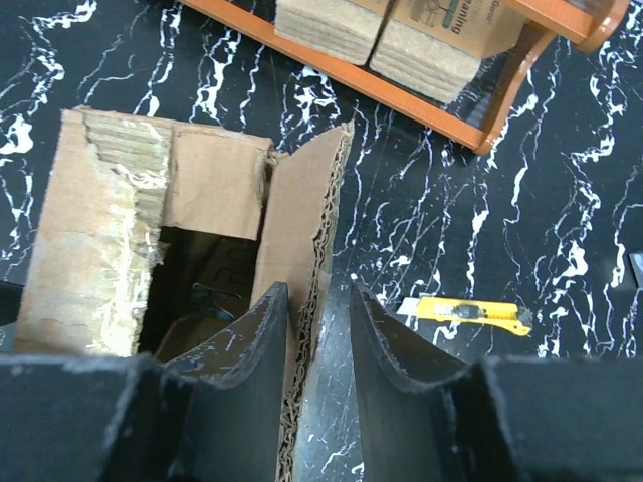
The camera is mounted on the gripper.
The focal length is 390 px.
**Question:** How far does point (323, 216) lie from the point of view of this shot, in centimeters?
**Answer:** 15.7 centimeters.

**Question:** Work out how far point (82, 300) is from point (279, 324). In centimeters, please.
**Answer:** 10.9 centimeters.

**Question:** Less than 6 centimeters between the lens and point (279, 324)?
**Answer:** No.

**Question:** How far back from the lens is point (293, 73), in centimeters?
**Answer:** 43.0 centimeters.

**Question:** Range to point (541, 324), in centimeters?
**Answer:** 43.2 centimeters.

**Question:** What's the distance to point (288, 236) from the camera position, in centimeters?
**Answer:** 17.3 centimeters.

